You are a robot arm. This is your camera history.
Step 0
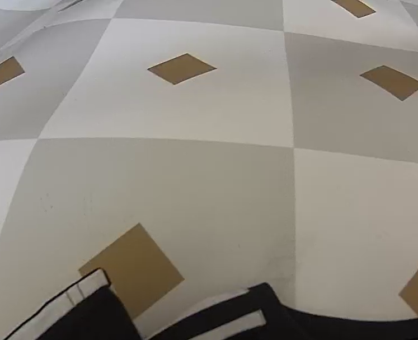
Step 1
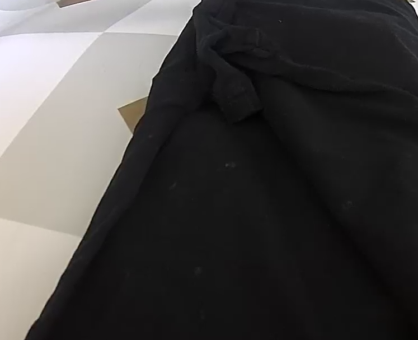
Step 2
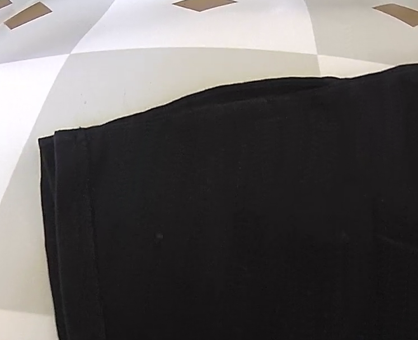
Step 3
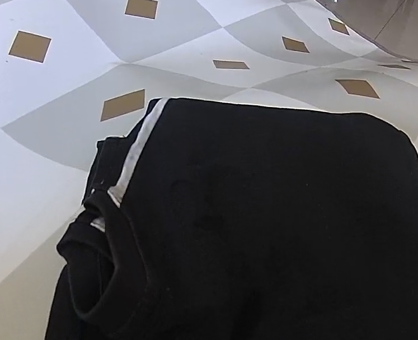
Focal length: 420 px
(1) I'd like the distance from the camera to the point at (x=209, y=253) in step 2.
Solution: 168 mm
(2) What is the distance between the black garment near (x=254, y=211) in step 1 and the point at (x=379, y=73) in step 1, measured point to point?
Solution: 115 mm
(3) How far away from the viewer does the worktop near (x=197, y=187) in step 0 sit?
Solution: 244 mm
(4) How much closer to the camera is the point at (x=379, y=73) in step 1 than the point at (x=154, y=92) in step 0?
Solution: 84 mm
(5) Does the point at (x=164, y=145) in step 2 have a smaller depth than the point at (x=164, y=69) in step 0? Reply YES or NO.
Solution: YES
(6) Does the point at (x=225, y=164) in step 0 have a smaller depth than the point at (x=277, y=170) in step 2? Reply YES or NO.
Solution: NO
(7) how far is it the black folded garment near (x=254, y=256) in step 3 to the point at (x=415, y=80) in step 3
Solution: 424 mm
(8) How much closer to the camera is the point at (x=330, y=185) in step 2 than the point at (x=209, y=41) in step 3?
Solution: 409 mm
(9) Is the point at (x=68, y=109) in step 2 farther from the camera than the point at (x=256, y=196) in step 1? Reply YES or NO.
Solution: YES
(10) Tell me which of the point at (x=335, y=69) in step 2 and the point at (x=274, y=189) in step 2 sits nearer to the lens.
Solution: the point at (x=274, y=189) in step 2
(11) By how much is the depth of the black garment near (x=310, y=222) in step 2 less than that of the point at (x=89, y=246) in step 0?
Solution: 46 mm
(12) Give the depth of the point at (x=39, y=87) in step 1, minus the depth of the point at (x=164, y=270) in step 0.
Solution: 75 mm
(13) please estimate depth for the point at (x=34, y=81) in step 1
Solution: 292 mm
